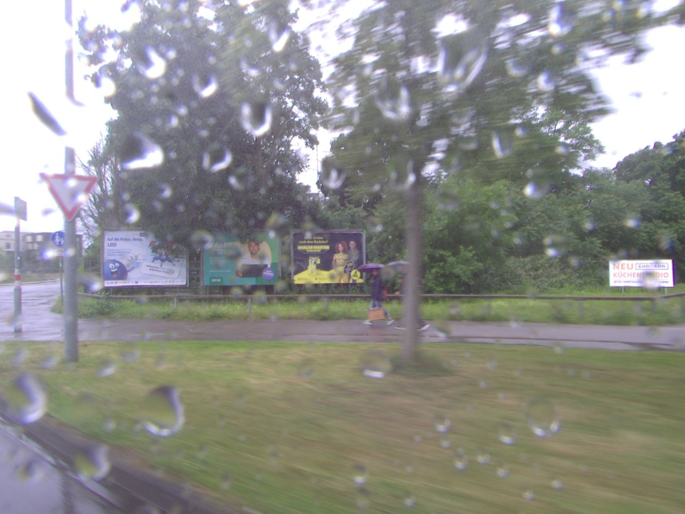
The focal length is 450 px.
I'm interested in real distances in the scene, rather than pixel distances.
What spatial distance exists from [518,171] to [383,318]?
2674 cm

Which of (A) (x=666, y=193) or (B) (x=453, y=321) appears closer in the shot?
(B) (x=453, y=321)

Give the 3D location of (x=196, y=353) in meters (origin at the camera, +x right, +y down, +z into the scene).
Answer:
(-2.82, 1.79, 8.82)

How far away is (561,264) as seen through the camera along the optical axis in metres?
29.6

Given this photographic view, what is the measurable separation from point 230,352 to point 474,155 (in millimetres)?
5637

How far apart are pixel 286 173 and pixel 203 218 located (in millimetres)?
4587

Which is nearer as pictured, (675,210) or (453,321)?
(453,321)

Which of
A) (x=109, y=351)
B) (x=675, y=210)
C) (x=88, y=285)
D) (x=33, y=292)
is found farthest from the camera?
(x=675, y=210)

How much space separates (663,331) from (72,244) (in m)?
19.7

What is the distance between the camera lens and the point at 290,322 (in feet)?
44.6

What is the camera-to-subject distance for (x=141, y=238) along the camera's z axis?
21435mm

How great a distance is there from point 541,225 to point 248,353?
942 inches

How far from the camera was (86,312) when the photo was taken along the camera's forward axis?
15421 mm

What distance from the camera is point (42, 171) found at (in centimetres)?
766

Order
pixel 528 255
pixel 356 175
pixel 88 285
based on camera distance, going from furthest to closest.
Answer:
pixel 528 255, pixel 88 285, pixel 356 175

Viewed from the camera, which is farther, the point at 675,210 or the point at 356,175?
the point at 675,210

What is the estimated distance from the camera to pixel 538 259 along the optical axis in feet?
89.5

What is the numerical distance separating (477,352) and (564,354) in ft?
4.97

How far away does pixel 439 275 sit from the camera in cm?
2231

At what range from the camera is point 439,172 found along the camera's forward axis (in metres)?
6.76

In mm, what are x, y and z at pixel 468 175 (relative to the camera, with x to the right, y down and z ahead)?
(2228, -1385, 8047)

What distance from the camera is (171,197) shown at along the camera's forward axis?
1880 cm

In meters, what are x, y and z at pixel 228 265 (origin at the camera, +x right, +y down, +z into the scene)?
(-5.53, 0.39, 22.18)
